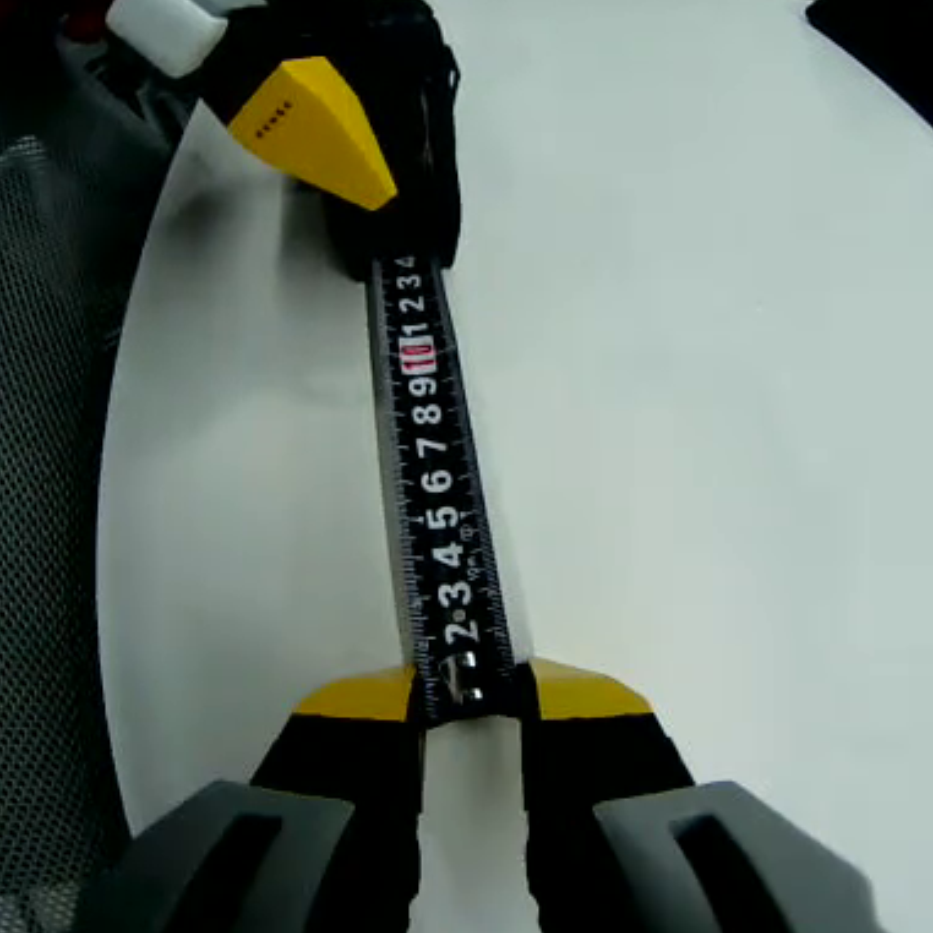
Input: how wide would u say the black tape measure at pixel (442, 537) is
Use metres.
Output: 0.024
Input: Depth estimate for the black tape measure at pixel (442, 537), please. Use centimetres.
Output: 12.9
